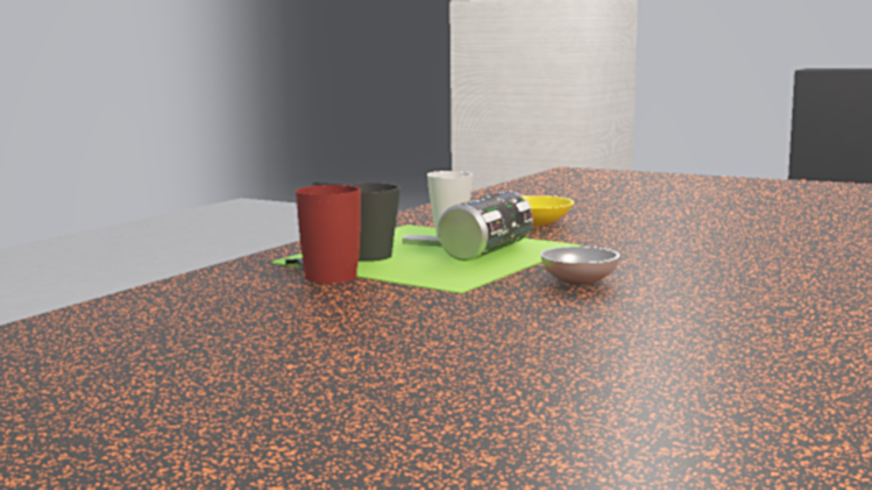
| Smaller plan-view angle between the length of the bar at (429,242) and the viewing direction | 68 degrees |
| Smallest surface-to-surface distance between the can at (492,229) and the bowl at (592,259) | 8.2 centimeters |
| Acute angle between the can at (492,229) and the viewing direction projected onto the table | 32 degrees |
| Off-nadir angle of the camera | 78 degrees |
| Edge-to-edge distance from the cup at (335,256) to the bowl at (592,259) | 19.3 centimeters |
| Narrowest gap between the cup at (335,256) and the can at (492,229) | 11.1 centimeters |
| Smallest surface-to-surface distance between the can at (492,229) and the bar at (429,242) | 2.5 centimeters |
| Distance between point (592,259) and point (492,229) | 12.2 centimeters |
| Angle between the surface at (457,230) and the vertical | 0 degrees |
